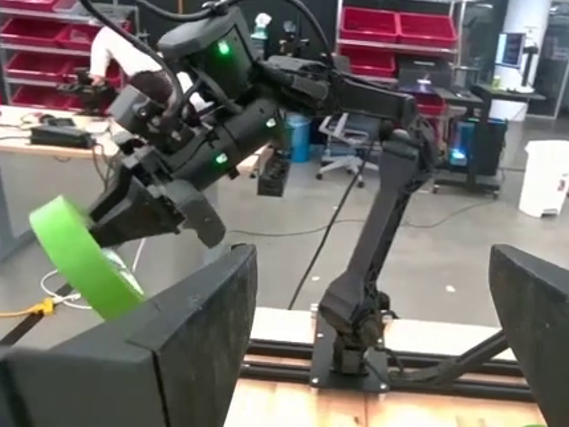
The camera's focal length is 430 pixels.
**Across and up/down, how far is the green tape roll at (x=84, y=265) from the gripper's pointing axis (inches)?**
It's 7.3 in to the left and 3.6 in down in the gripper's frame.

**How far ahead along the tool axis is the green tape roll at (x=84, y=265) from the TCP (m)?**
Around 0.161 m forward.

